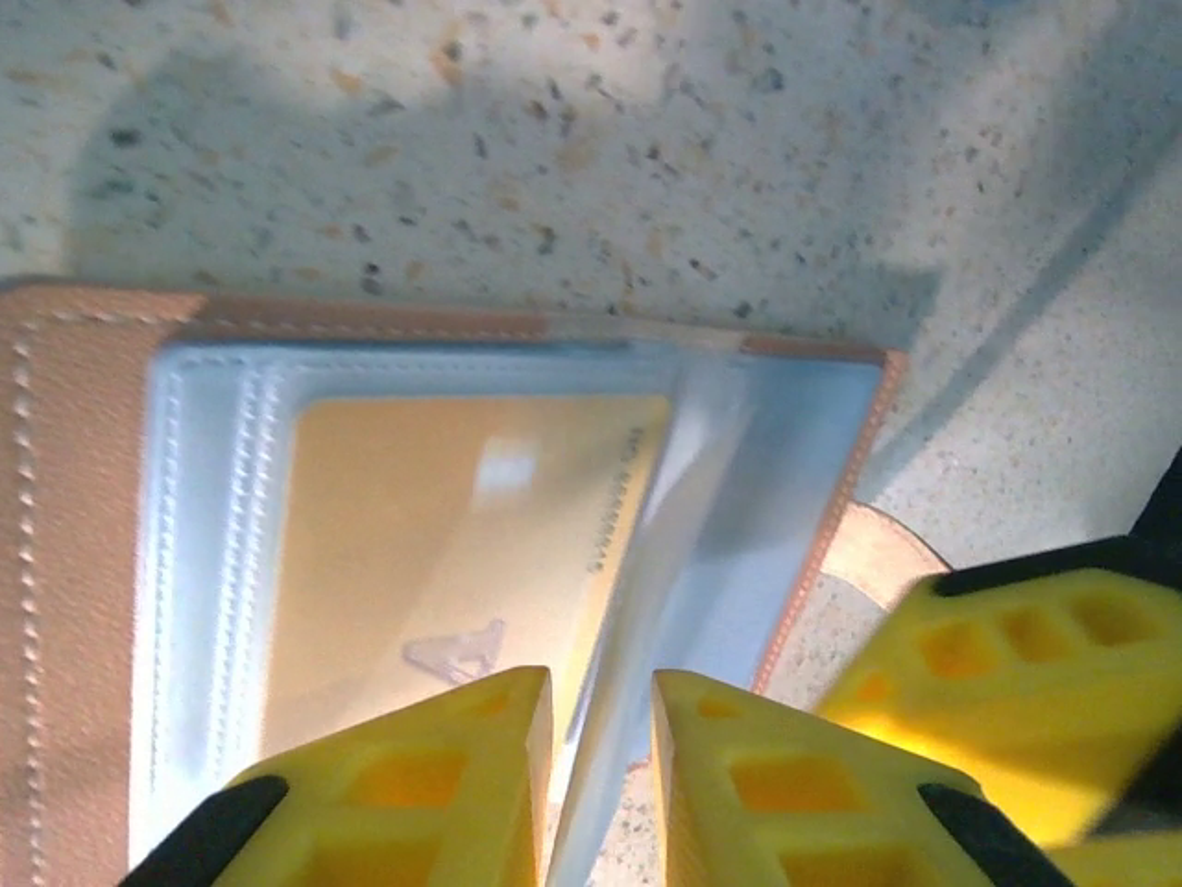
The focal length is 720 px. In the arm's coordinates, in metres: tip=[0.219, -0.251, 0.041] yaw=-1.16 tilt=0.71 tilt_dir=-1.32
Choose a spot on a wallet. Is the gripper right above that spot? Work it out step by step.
Wallet: at (292, 518)
Spot straight below the gripper: (504, 609)
Gap right in the image ~ -0.025 m
Gap up in the image ~ 0.028 m
Image right, in the arm's axes = (cos(yaw), sin(yaw)) = (cos(-1.16), sin(-1.16)) = (0.399, -0.917)
Image up, in the arm's axes = (-sin(yaw), cos(yaw)) = (0.917, 0.399)
Move = gap right * image right + gap up * image up = -0.025 * (0.399, -0.917) + 0.028 * (0.917, 0.399) = (0.016, 0.034) m
Target = tip + move = (0.219, -0.251) + (0.016, 0.034) = (0.235, -0.217) m
Distance to move = sqrt(0.016**2 + 0.034**2) = 0.038 m
Lined up (within 0.02 m)? 0.038 >= 0.02, so no
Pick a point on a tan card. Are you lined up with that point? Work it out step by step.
Tan card: at (457, 531)
Spot straight below the gripper: (504, 609)
Gap right in the image ~ -0.006 m
Gap up in the image ~ 0.018 m
Image right, in the arm's axes = (cos(yaw), sin(yaw)) = (cos(-1.16), sin(-1.16)) = (0.399, -0.917)
Image up, in the arm's axes = (-sin(yaw), cos(yaw)) = (0.917, 0.399)
Move = gap right * image right + gap up * image up = -0.006 * (0.399, -0.917) + 0.018 * (0.917, 0.399) = (0.014, 0.013) m
Target = tip + move = (0.219, -0.251) + (0.014, 0.013) = (0.233, -0.238) m
Distance to move = sqrt(0.014**2 + 0.013**2) = 0.019 m
Lined up (within 0.02 m)? 0.019 < 0.02, so yes
